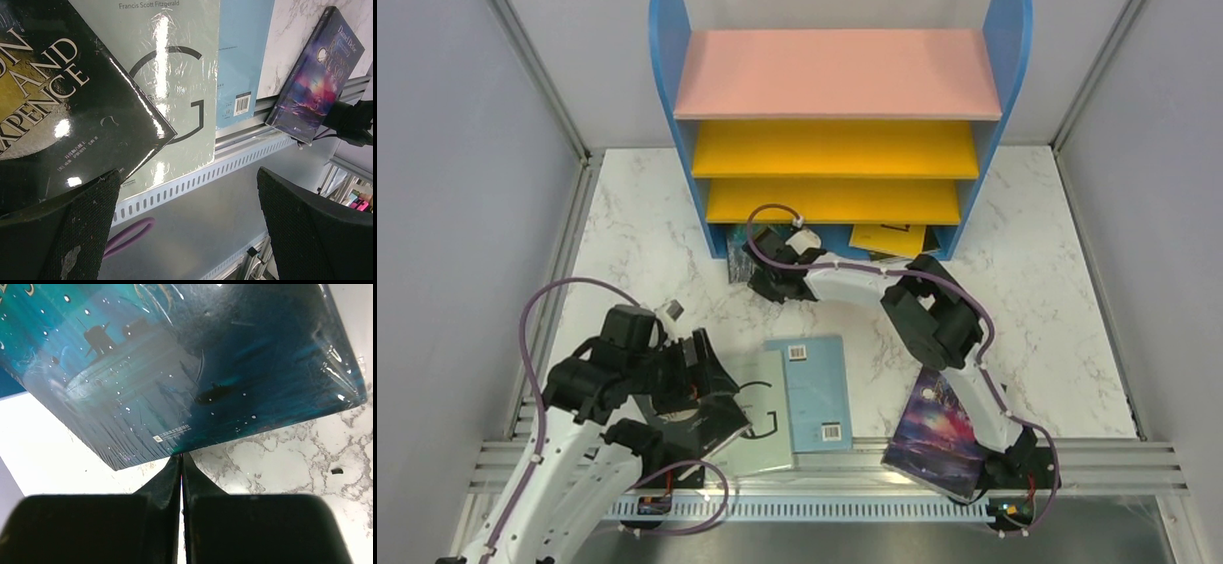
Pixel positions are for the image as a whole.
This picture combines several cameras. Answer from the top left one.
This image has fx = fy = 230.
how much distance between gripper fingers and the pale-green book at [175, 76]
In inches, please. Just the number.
4.4

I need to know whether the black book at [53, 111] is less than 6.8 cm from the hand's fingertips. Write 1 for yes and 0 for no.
0

